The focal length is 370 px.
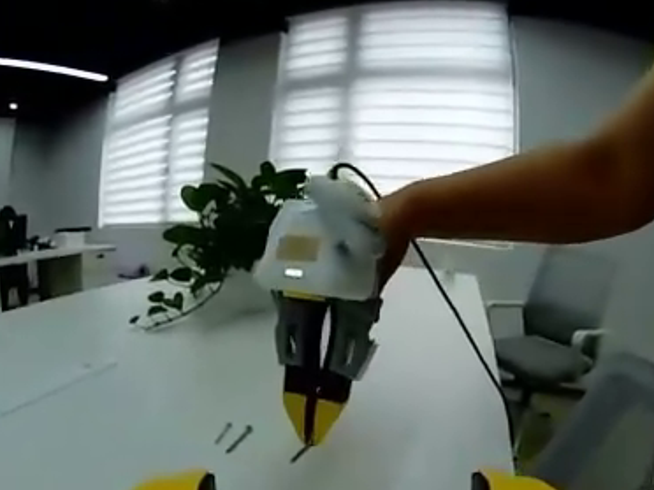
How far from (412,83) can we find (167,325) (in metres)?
2.282

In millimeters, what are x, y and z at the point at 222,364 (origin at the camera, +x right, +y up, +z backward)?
(-164, -180, -536)

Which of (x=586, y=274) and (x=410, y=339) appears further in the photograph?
(x=586, y=274)

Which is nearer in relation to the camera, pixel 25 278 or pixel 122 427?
pixel 122 427

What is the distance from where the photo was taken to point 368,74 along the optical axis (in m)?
2.483

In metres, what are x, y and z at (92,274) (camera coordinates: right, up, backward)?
(-2.006, -0.166, -2.717)

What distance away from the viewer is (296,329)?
27.5 centimetres

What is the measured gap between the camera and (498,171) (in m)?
0.261

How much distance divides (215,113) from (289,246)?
3147 millimetres

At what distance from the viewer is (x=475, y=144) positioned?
2.216 meters

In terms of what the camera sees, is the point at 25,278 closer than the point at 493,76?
No

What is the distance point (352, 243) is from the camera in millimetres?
212

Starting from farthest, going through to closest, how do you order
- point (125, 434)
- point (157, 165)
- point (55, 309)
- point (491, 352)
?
point (157, 165) > point (55, 309) > point (491, 352) > point (125, 434)

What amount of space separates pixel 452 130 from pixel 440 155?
0.631ft

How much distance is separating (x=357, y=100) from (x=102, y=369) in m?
2.440

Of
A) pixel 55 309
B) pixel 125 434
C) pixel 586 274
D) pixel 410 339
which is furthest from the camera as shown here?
pixel 586 274

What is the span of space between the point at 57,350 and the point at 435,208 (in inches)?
25.93

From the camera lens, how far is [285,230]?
0.715 ft

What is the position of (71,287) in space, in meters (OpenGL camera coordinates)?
(-2.248, -0.260, -2.689)

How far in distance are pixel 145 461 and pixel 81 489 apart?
0.243 ft

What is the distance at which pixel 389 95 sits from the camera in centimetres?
242.6

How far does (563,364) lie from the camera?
4.075 ft

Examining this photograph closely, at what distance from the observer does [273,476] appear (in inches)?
11.03
